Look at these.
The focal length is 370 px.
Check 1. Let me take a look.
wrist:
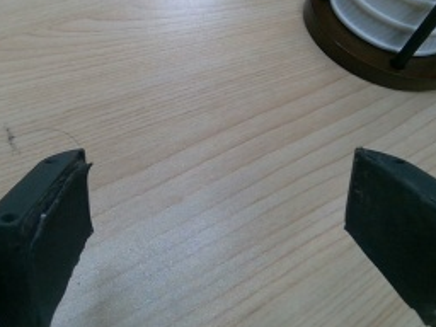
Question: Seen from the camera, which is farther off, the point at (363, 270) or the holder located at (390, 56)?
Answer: The holder located at (390, 56)

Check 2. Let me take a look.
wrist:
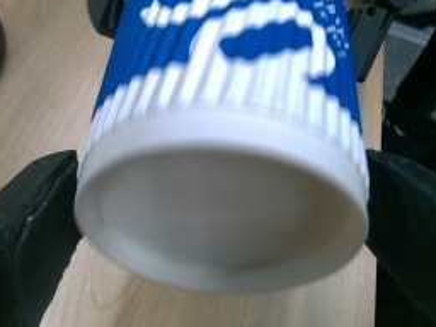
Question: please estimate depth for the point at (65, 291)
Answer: About 6 in

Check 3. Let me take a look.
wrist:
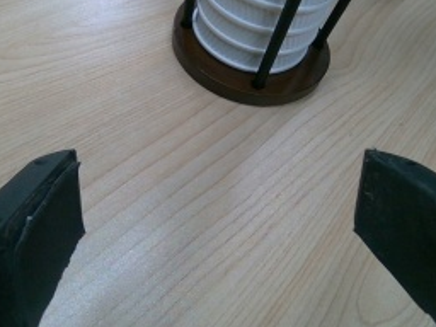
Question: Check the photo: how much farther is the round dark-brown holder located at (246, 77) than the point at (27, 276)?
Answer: About 6 in

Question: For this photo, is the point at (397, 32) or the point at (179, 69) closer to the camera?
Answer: The point at (179, 69)

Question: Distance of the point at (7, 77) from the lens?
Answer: About 8 in

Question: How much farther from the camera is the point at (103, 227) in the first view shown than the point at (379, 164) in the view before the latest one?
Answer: 2 in

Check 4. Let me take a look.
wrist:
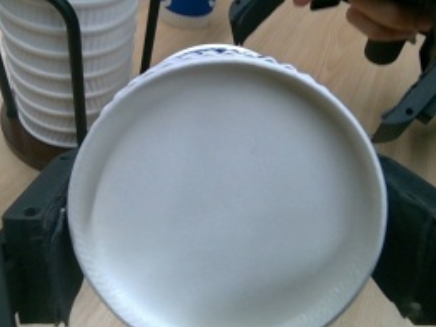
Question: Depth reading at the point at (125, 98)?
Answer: About 3 in

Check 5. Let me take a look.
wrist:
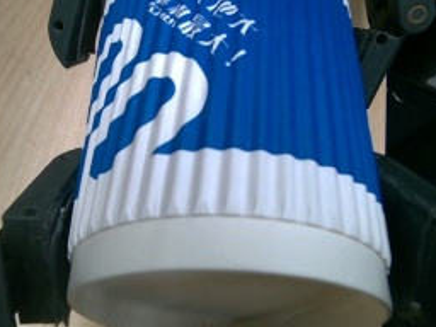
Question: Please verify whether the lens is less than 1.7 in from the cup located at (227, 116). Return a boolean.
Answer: False

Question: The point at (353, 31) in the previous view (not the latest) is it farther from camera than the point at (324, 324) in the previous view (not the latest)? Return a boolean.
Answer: True

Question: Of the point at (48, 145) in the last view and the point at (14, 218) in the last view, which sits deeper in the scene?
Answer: The point at (48, 145) in the last view

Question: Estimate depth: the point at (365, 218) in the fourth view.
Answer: About 3 in

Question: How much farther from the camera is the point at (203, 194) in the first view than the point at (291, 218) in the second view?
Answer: 4 in

